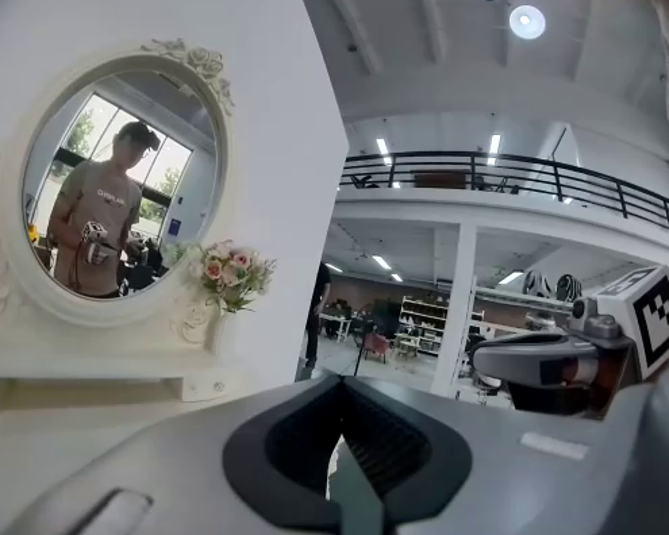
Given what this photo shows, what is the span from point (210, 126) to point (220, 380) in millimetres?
678

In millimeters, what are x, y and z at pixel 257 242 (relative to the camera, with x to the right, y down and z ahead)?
(-260, -86, 668)

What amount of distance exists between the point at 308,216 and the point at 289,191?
17.8cm

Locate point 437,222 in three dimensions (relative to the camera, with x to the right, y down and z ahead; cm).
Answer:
(140.2, -63.5, 260.8)

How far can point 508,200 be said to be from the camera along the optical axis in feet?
7.018

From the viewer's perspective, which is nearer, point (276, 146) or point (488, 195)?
point (276, 146)

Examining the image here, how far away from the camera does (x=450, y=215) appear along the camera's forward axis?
249.6cm

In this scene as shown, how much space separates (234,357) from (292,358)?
0.513m

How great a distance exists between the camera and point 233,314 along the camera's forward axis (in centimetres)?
50.5

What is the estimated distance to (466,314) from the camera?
7.036ft

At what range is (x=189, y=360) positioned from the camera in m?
0.405

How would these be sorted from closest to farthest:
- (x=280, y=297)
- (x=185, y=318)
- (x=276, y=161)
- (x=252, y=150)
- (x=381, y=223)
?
(x=185, y=318) → (x=252, y=150) → (x=276, y=161) → (x=280, y=297) → (x=381, y=223)

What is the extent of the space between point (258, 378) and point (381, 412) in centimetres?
84.0

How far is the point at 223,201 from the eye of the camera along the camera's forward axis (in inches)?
19.94

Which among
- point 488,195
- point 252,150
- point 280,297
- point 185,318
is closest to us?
point 185,318

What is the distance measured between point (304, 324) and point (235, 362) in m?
0.579

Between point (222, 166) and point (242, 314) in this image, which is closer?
point (222, 166)

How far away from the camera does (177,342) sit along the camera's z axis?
0.432 meters

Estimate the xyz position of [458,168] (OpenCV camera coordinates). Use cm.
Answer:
(203.3, -166.9, 290.8)

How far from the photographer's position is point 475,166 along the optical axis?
2614 mm

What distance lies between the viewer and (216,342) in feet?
1.550

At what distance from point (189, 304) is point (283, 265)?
1.326ft

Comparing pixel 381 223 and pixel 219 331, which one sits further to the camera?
pixel 381 223
